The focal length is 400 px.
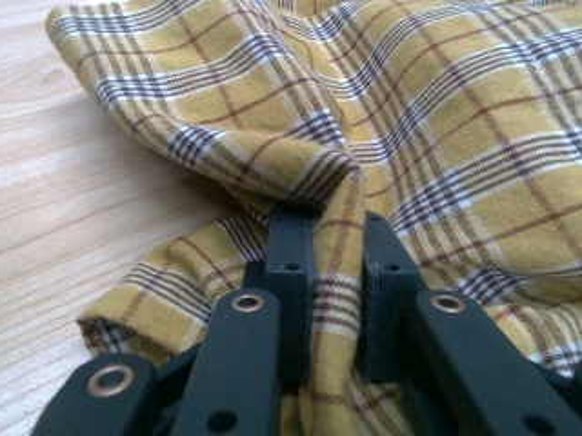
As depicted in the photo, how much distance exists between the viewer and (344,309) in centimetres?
7.6

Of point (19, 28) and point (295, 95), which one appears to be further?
point (19, 28)

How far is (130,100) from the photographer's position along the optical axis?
0.311ft

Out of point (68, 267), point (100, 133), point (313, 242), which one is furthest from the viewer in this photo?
point (100, 133)

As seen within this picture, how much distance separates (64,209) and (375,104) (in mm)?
102

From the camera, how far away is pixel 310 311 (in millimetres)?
75

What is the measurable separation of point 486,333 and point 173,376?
0.051 m

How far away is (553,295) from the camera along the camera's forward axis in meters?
0.086

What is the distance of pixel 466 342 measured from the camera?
6.0 centimetres

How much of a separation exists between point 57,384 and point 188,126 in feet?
0.229

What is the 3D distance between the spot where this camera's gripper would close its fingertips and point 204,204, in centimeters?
4.0

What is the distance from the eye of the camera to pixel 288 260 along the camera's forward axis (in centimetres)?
7.6

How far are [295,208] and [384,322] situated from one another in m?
0.035

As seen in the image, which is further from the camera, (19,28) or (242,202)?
(19,28)

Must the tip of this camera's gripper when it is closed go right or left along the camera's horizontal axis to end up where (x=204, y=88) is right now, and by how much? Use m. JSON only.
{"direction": "left", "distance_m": 0.033}

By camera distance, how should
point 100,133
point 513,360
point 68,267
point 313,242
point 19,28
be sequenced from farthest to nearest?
point 19,28 > point 100,133 > point 68,267 > point 313,242 > point 513,360

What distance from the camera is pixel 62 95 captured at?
0.487 feet

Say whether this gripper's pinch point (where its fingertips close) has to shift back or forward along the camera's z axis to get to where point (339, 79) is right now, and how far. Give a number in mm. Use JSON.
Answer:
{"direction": "forward", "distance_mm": 28}

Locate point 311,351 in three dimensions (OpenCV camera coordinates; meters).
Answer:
(0.004, 0.025, 0.074)

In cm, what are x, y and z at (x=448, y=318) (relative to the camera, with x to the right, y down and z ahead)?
(2.6, 1.7, 6.6)

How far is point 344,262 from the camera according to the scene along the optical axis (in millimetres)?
80

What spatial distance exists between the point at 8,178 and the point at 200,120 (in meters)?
0.075

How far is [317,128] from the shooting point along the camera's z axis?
9.9cm

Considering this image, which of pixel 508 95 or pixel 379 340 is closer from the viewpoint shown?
pixel 379 340

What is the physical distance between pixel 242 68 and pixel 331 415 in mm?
87

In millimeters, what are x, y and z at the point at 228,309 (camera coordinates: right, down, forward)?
(-11, 16, 68)

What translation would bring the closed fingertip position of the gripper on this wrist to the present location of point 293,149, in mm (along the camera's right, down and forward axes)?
(-9, -23, -25)
